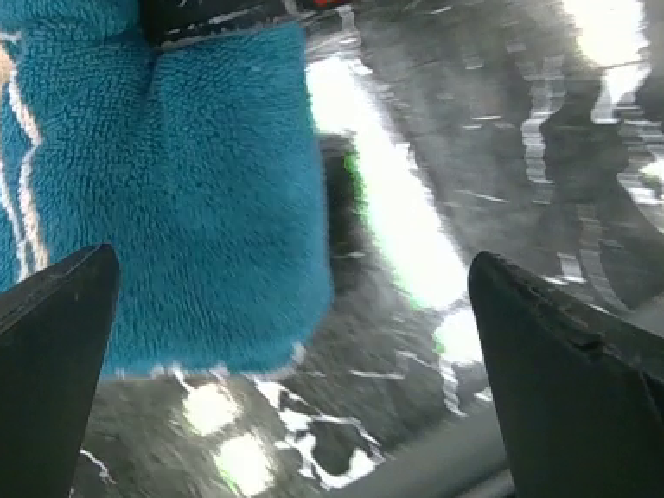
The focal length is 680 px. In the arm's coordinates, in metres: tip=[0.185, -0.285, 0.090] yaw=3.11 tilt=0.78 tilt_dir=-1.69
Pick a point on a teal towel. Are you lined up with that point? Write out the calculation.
Teal towel: at (173, 158)
Where the gripper would land, going straight down: (287, 258)
Offset right in the picture ≈ -0.028 m
Offset up in the picture ≈ 0.025 m
Picture right, in the arm's axes = (cos(yaw), sin(yaw)) = (cos(3.11), sin(3.11)) = (-1.000, 0.032)
Picture up, in the arm's axes = (-sin(yaw), cos(yaw)) = (-0.032, -1.000)
Move = offset right · picture right + offset up · picture up = -0.028 · (-1.000, 0.032) + 0.025 · (-0.032, -1.000) = (0.027, -0.026) m
Goal = tip + move = (0.185, -0.285) + (0.027, -0.026) = (0.212, -0.311) m
Distance to move = √(0.027² + (-0.026)²) = 0.037 m
Lined up (within 0.02 m)? 0.037 ≥ 0.02, so no
